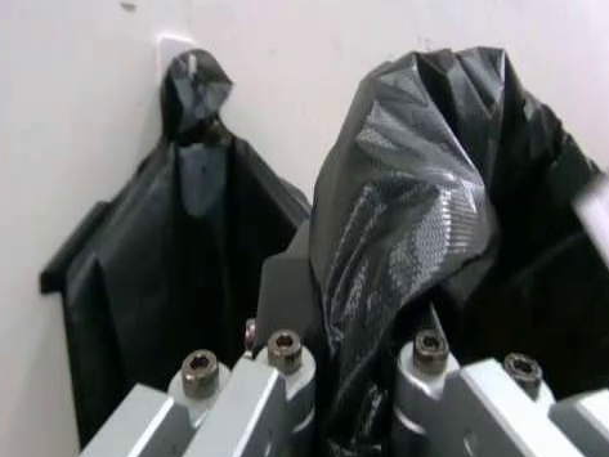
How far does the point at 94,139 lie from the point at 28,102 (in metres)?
0.061

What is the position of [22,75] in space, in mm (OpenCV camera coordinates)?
(-263, -107, 384)

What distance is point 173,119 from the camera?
451mm

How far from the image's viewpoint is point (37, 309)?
0.384m

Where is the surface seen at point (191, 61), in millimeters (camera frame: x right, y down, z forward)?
(-123, -136, 455)

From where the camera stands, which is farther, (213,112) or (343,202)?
(213,112)

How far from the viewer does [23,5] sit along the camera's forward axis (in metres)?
0.387

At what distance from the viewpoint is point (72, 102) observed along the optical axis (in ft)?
1.346

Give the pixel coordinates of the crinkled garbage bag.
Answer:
[402,233]

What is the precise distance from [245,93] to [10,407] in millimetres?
359

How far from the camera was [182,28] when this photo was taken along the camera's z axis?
488 mm

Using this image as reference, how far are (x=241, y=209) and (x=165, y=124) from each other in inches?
4.28

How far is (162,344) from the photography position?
394mm

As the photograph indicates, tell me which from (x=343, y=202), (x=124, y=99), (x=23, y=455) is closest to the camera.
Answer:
(x=343, y=202)

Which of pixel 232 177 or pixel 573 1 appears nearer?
pixel 232 177

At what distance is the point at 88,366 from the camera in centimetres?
35.5

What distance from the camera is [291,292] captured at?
11.1cm

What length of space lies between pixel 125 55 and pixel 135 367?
0.247 meters
